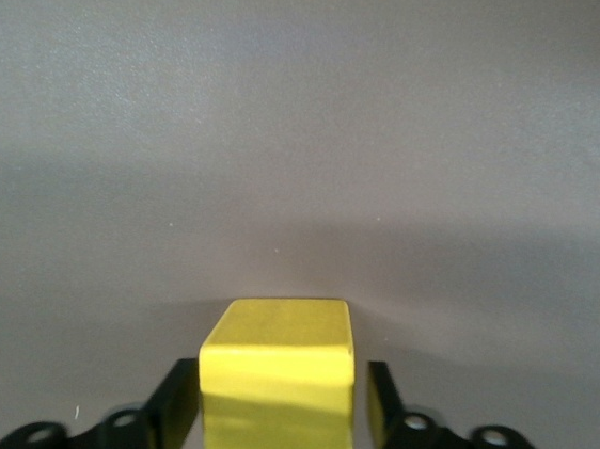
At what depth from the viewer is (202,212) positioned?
18.0cm

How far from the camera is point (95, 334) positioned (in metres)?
0.191

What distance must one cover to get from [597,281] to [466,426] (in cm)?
8.7

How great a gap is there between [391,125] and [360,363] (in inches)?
4.14

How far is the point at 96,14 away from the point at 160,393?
0.150 meters

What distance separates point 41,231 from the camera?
0.185 metres

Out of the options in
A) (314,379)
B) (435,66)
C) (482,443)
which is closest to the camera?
(482,443)

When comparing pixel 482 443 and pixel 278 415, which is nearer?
pixel 482 443

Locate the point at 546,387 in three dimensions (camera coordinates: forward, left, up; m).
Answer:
(0.182, -0.112, -0.074)

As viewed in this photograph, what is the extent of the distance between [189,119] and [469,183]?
4.74 inches

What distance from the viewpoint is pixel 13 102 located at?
0.178m

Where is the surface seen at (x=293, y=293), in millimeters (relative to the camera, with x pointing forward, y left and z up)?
(183, 3, -31)

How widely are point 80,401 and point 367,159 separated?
0.174 metres

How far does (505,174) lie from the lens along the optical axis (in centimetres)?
17.0

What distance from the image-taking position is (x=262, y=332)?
0.478 ft

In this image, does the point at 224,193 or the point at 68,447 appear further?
the point at 224,193

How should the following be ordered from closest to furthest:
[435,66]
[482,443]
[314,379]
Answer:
1. [482,443]
2. [314,379]
3. [435,66]

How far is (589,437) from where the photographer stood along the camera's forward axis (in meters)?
0.184

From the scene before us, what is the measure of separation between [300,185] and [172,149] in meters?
0.056

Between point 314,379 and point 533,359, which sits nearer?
point 314,379

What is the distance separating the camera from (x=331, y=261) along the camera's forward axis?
179 millimetres

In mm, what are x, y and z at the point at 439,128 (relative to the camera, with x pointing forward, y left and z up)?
(169, -58, 40)

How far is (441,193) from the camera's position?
17.3 cm
